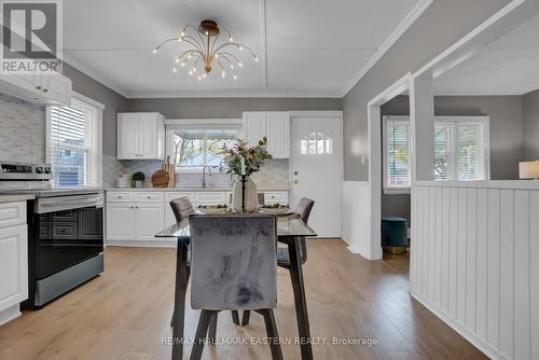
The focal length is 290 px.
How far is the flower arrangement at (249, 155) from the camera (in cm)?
205.5
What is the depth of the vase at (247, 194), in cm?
209.8
